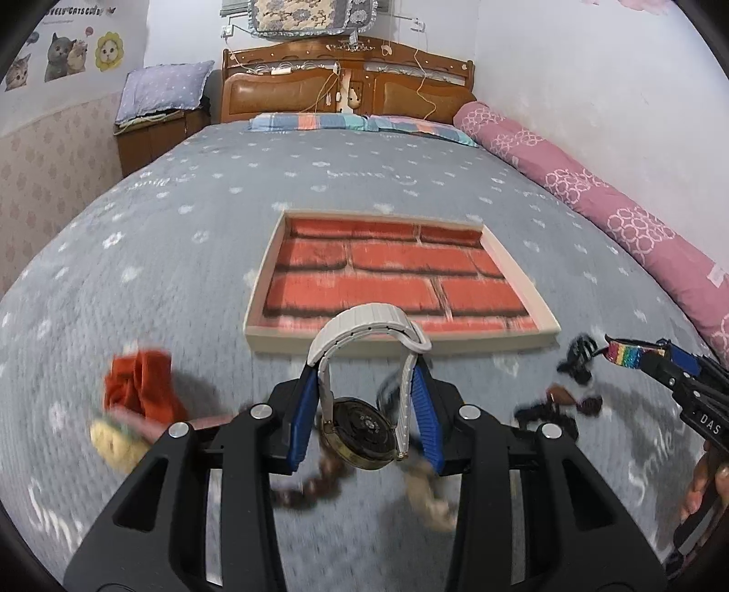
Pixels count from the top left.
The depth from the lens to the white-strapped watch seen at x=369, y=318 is 10.5 cm.
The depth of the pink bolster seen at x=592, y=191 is 72.8 cm.
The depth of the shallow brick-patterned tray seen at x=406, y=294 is 33.1 cm.
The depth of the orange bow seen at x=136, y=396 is 15.0 cm.
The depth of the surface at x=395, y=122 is 139.8 cm.
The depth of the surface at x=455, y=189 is 68.8 cm.
